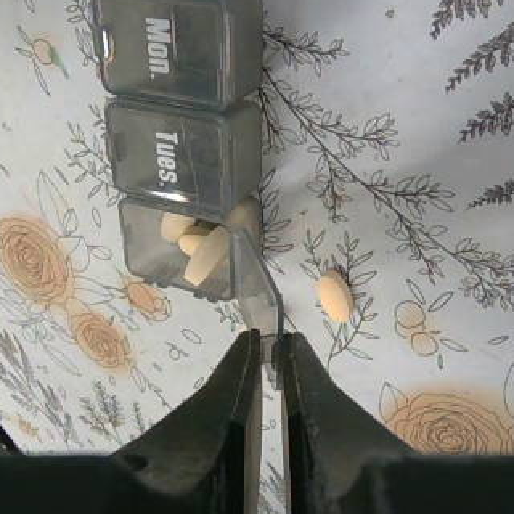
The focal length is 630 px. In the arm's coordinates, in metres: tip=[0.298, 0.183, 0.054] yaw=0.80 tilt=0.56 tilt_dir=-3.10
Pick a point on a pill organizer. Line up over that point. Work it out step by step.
Pill organizer: pixel (179, 40)
Going straight down, the gripper lands at: (337, 263)
Error right in the image ≈ -0.034 m
Error up in the image ≈ 0.064 m
Image right, in the arm's axes = (cos(yaw), sin(yaw)) = (cos(0.80), sin(0.80)) = (0.697, 0.717)
Image up, in the arm's axes = (-sin(yaw), cos(yaw)) = (-0.717, 0.697)
Move = error right · image right + error up · image up = -0.034 · (0.697, 0.717) + 0.064 · (-0.717, 0.697) = (-0.070, 0.020) m
New position = tip + move = (0.298, 0.183) + (-0.070, 0.020) = (0.228, 0.203) m
Length of the move = √((-0.070)² + 0.020²) = 0.073 m
Lined up before the move (within 0.02 m)? 0.073 ≥ 0.02, so no
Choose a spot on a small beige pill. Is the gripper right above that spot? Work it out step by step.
Small beige pill: pixel (336, 294)
Going straight down, the gripper lands at: (337, 263)
Error right in the image ≈ 0.001 m
Error up in the image ≈ -0.009 m
Image right, in the arm's axes = (cos(yaw), sin(yaw)) = (cos(0.80), sin(0.80)) = (0.697, 0.717)
Image up, in the arm's axes = (-sin(yaw), cos(yaw)) = (-0.717, 0.697)
Move = error right · image right + error up · image up = 0.001 · (0.697, 0.717) + (-0.009) · (-0.717, 0.697) = (0.007, -0.006) m
New position = tip + move = (0.298, 0.183) + (0.007, -0.006) = (0.305, 0.177) m
Length of the move = √(0.007² + (-0.006)²) = 0.009 m
Lined up (within 0.02 m)? 0.009 < 0.02, so yes
